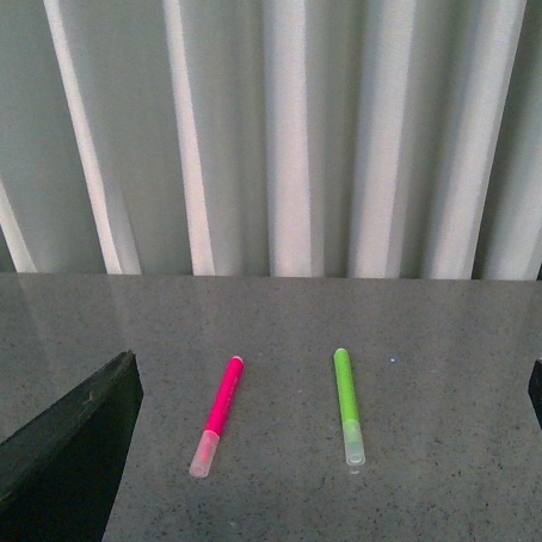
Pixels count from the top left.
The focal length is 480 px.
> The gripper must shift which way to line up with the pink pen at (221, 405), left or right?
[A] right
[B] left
[B] left
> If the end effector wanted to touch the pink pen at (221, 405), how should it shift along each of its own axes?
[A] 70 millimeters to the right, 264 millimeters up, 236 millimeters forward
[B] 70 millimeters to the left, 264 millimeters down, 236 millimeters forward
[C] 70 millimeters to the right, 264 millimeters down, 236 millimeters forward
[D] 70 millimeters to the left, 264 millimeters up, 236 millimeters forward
[B] 70 millimeters to the left, 264 millimeters down, 236 millimeters forward
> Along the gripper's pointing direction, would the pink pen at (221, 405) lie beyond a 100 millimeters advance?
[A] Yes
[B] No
[A] Yes
